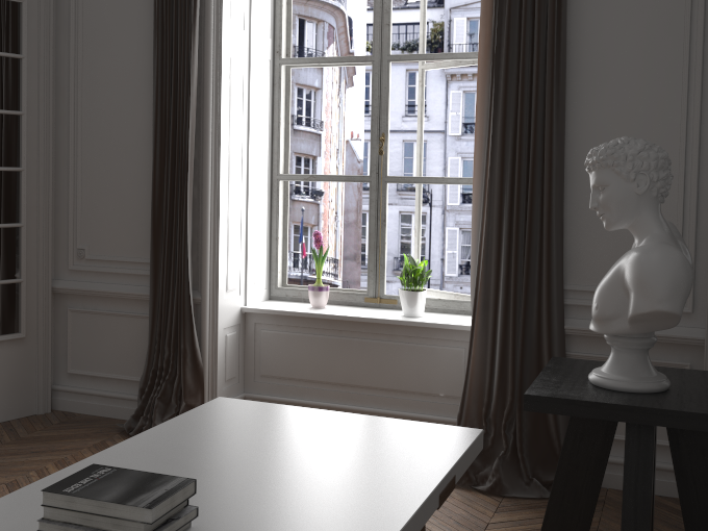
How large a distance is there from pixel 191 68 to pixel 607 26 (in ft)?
7.41

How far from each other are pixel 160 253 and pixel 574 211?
232 centimetres

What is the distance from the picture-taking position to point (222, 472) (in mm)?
2355

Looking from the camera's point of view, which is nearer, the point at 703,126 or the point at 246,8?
the point at 703,126

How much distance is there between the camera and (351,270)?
8.69 m

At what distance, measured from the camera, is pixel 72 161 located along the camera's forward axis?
557 centimetres

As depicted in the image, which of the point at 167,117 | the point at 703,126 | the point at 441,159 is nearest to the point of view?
the point at 703,126

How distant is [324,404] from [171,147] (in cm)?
176

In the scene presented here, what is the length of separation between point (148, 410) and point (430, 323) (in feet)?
5.53

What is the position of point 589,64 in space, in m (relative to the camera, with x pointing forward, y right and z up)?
(4.52, 1.15, 0.99)

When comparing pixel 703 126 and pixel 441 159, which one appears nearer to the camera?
pixel 703 126

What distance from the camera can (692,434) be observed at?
11.3 ft

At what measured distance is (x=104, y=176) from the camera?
551 cm

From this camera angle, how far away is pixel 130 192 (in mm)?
5457

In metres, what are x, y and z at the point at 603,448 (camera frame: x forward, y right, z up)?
(3.56, 0.94, -0.68)

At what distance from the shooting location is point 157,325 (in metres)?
5.34

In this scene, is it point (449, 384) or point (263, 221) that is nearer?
point (449, 384)

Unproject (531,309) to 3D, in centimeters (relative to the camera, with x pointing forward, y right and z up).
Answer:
(458, 87, -21)

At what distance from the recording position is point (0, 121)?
5.23m

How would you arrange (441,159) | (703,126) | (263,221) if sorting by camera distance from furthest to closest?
(441,159), (263,221), (703,126)

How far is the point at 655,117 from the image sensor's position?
445cm

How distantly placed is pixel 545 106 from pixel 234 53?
1.88 meters

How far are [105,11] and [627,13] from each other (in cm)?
299
